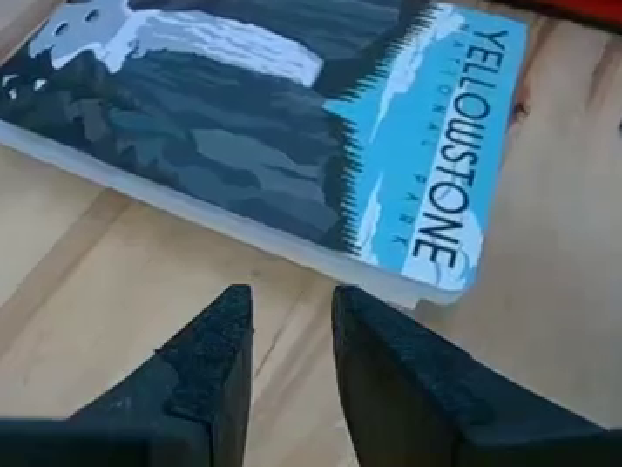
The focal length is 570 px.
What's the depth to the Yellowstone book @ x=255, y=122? Its depth is about 235 millimeters.
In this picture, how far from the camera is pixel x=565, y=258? I'd say 254 millimeters.
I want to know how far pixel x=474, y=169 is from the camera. Close to 238 millimeters.
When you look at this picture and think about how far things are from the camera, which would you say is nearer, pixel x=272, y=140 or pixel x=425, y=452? That's pixel x=425, y=452.
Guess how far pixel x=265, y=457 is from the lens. I'd say 201 millimeters.
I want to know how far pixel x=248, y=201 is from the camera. 215 millimeters from the camera.
